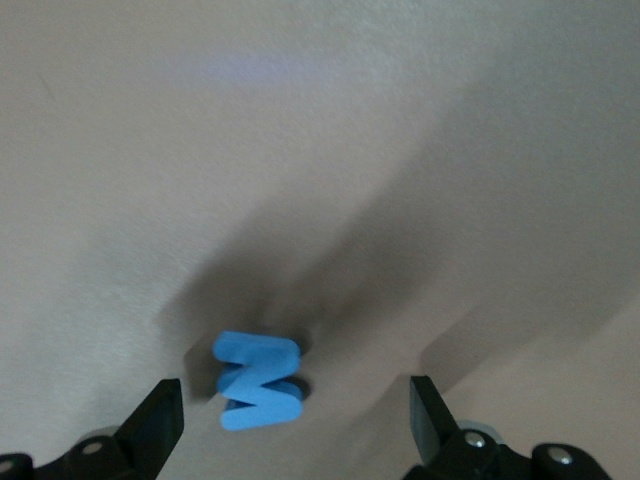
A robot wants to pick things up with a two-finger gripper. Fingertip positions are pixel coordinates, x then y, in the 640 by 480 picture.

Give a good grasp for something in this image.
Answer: [[172, 362], [344, 393]]

